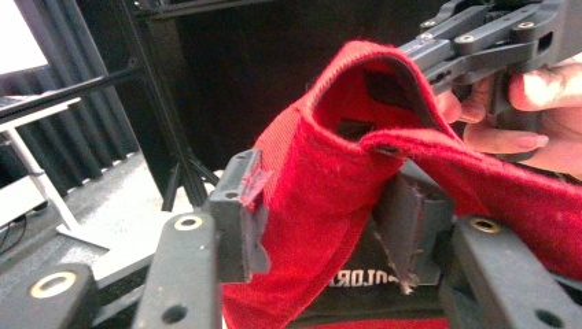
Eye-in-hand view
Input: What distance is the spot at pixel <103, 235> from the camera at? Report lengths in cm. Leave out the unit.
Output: 155.5
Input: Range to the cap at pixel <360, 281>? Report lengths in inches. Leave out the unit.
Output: 8.6
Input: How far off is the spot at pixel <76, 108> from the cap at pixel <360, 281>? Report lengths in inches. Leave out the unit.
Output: 94.8
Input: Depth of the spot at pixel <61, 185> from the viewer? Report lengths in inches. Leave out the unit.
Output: 79.4
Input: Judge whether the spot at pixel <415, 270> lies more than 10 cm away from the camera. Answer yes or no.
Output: No
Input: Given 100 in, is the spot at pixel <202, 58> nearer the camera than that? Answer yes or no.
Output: Yes
